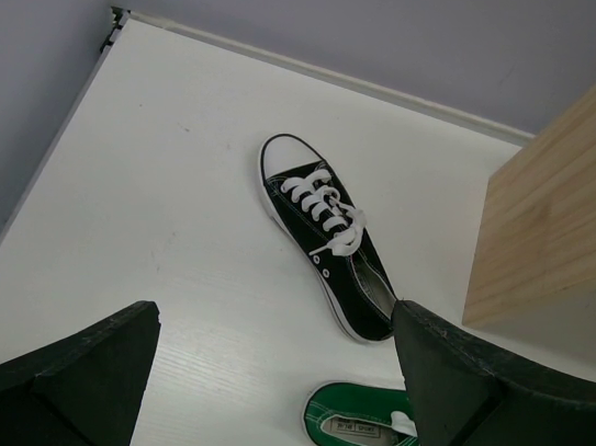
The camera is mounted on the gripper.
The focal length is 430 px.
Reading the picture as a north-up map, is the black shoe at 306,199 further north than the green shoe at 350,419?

Yes

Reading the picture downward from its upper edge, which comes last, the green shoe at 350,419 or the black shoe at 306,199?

The green shoe

